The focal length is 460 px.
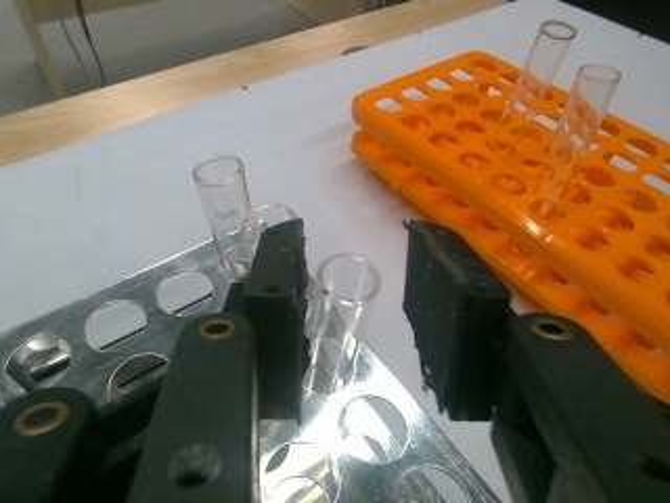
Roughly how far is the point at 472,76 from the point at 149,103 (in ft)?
0.869

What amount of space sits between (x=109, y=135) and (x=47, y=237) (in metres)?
0.103

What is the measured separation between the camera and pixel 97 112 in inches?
14.66

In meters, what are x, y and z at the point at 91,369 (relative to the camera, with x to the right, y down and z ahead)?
(-0.071, 0.034, 0.127)

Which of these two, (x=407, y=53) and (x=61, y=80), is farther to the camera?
(x=61, y=80)

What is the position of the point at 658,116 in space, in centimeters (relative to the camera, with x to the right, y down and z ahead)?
(25.9, -10.9, 37.8)

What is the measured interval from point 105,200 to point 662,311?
0.294 metres

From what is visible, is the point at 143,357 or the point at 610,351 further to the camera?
the point at 610,351

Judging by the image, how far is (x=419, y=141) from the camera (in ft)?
0.834

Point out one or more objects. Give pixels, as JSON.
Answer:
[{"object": "glass tube", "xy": [333, 323]}]

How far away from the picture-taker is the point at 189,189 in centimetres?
28.8

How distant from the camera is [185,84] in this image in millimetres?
408

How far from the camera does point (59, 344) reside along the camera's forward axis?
0.132m

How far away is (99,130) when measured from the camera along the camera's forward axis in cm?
35.6

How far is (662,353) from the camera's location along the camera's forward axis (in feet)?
0.678

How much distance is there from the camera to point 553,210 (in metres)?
0.223

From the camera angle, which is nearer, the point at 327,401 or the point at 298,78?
the point at 327,401
